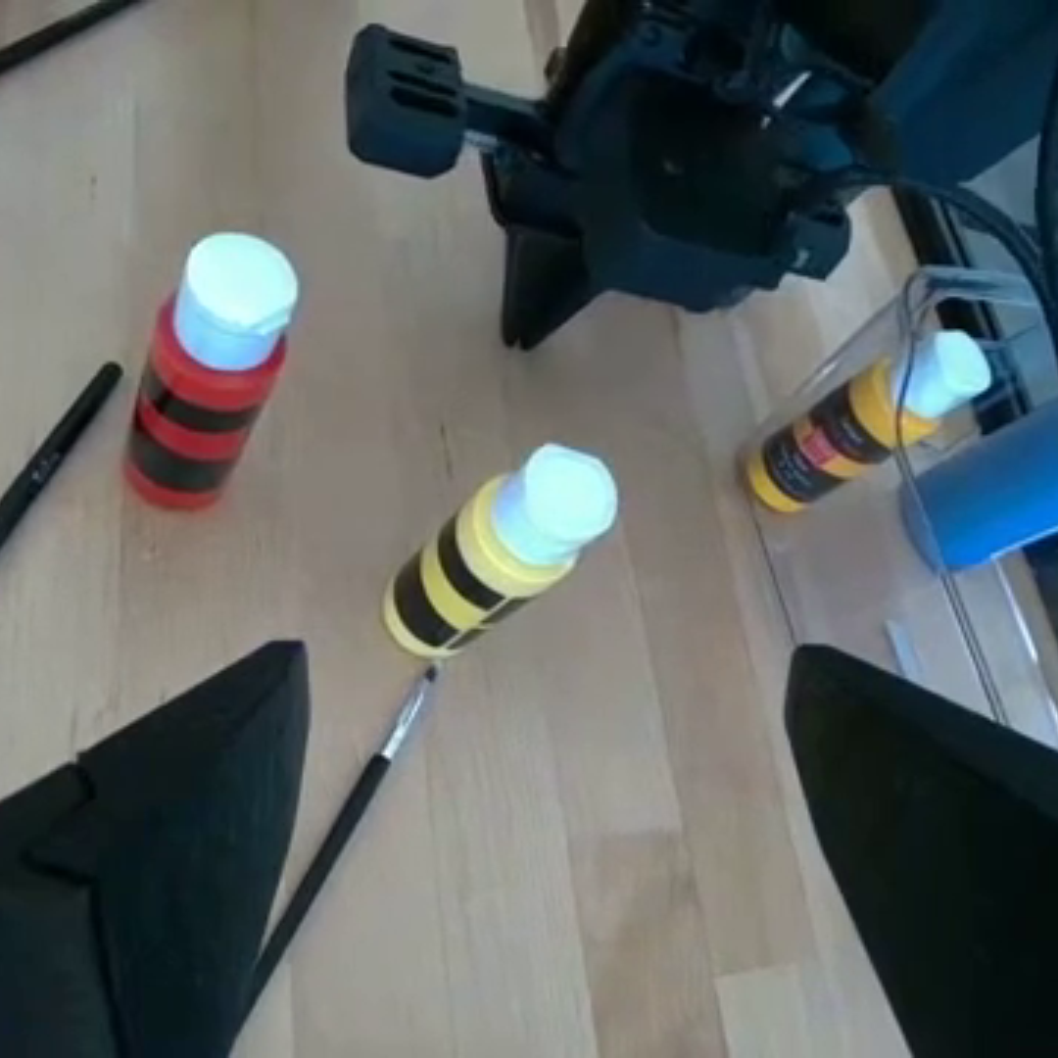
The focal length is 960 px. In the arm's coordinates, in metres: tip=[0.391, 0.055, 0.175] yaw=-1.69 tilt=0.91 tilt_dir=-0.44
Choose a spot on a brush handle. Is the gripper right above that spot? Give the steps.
Brush handle: pixel (327, 853)
Where the gripper would land: (245, 880)
Error right in the image: about 0.022 m
Error up in the image: about 0.008 m
Image right, in the arm's axes = (cos(yaw), sin(yaw)) = (cos(-1.69), sin(-1.69)) = (-0.119, -0.993)
Image up, in the arm's axes = (-sin(yaw), cos(yaw)) = (0.993, -0.119)
Move = error right * image right + error up * image up = 0.022 * (-0.119, -0.993) + 0.008 * (0.993, -0.119) = (0.005, -0.023) m
Goal = tip + move = (0.391, 0.055) + (0.005, -0.023) = (0.396, 0.032) m
Length of the move = sqrt(0.005^2 + (-0.023)^2) = 0.024 m
Lined up (within 0.02 m)? 0.024 >= 0.02, so no
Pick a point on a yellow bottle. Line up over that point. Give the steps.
Yellow bottle: pixel (859, 427)
Where the gripper would land: (245, 880)
Error right in the image: about 0.202 m
Error up in the image: about 0.165 m
Image right, in the arm's axes = (cos(yaw), sin(yaw)) = (cos(-1.69), sin(-1.69)) = (-0.119, -0.993)
Image up, in the arm's axes = (-sin(yaw), cos(yaw)) = (0.993, -0.119)
Move = error right * image right + error up * image up = 0.202 * (-0.119, -0.993) + 0.165 * (0.993, -0.119) = (0.140, -0.220) m
Goal = tip + move = (0.391, 0.055) + (0.140, -0.220) = (0.531, -0.165) m
Length of the move = sqrt(0.140^2 + (-0.220)^2) = 0.261 m
Lined up before moving (within 0.02 m)? 0.261 >= 0.02, so no
